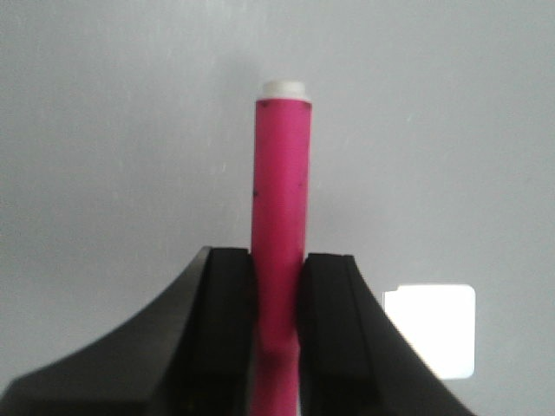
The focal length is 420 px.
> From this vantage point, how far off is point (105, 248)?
approx. 17.3 centimeters
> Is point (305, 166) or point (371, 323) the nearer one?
point (371, 323)
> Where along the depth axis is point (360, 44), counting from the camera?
approx. 17.5 centimeters
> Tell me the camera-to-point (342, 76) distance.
approx. 17.5 centimeters
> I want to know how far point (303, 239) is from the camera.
approx. 11.1 centimeters
